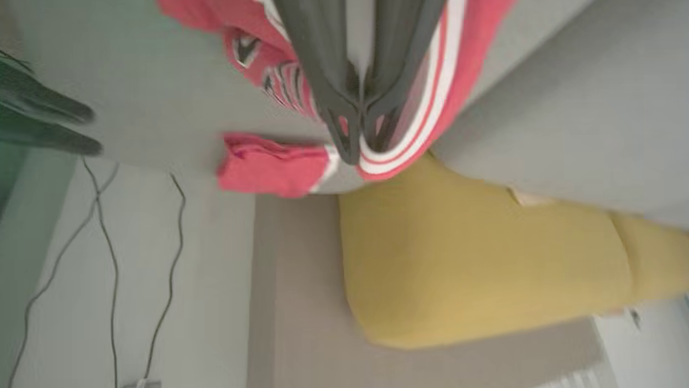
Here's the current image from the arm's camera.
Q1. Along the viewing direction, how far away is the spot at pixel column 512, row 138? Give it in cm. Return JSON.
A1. {"value_cm": 59.8}

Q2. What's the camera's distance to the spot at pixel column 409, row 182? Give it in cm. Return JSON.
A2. {"value_cm": 67.5}

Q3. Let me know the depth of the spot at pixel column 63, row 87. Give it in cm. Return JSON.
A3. {"value_cm": 36.4}

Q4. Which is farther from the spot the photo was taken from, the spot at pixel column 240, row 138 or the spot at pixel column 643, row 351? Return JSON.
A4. {"value": "spot at pixel column 643, row 351"}

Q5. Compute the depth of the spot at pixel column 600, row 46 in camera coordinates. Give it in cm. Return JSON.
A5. {"value_cm": 39.4}

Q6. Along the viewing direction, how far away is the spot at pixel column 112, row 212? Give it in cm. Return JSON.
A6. {"value_cm": 83.9}

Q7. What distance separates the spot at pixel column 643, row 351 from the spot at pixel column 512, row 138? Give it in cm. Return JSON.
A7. {"value_cm": 185.9}

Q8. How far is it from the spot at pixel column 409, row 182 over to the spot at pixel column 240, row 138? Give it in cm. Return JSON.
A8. {"value_cm": 36.8}

